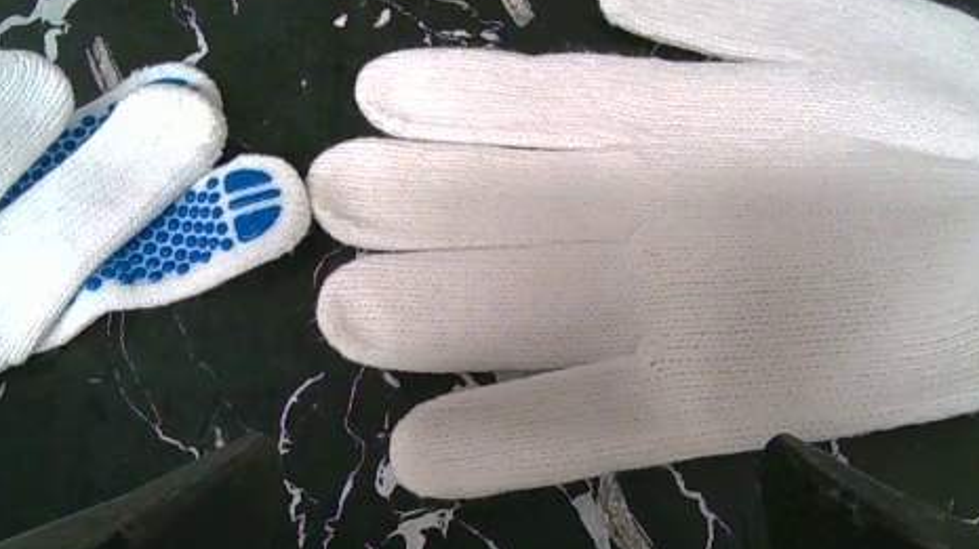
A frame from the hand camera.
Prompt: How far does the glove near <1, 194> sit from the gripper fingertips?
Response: 140mm.

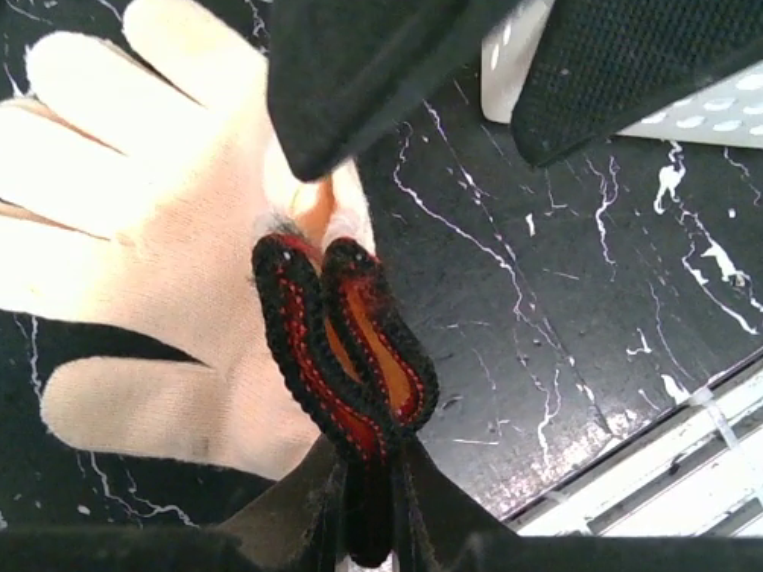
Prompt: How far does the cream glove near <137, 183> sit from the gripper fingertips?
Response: 124mm.

